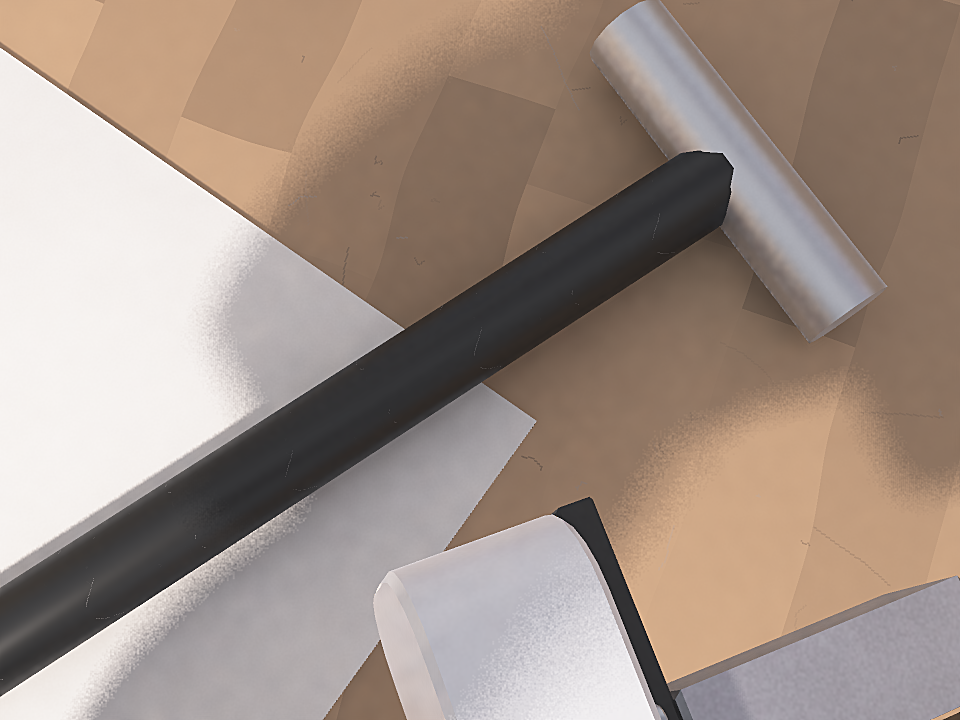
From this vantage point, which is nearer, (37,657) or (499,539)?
(499,539)

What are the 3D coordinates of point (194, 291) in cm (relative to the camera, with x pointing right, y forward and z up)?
(-8.6, 36.3, 2.1)

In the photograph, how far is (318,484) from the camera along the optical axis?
33.3 cm

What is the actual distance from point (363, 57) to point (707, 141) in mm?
114

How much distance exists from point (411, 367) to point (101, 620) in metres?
0.106

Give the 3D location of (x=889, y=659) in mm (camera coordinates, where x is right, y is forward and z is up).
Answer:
(60, 177, -44)

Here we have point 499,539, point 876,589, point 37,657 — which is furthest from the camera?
point 876,589

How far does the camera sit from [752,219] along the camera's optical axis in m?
0.346

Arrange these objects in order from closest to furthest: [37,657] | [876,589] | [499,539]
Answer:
1. [499,539]
2. [37,657]
3. [876,589]

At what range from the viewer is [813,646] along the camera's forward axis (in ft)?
0.577

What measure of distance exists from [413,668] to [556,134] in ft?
0.791

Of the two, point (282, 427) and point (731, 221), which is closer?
point (282, 427)

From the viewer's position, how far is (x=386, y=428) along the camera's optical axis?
13.09 inches

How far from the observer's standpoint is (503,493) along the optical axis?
350 mm

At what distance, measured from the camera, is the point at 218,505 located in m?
0.322

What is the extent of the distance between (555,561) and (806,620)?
7.90 inches

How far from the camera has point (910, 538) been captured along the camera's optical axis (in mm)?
348

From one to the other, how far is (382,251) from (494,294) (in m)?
0.048

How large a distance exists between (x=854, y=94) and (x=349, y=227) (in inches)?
6.50

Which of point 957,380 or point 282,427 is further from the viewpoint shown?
point 957,380

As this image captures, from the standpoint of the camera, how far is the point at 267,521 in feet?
1.090

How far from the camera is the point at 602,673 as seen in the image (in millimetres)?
160

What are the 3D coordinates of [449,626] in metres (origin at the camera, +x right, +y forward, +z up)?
(-0.004, 0.158, -0.035)
